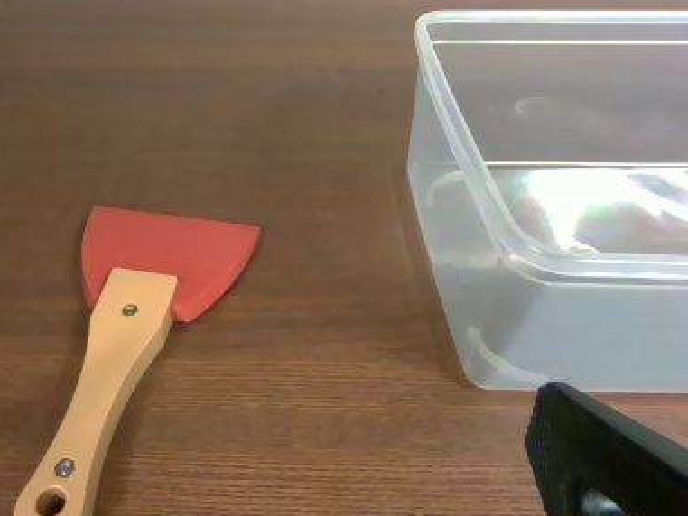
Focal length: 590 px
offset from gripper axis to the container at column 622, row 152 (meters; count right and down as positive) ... [0.22, 0.05]
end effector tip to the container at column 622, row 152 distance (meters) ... 0.35
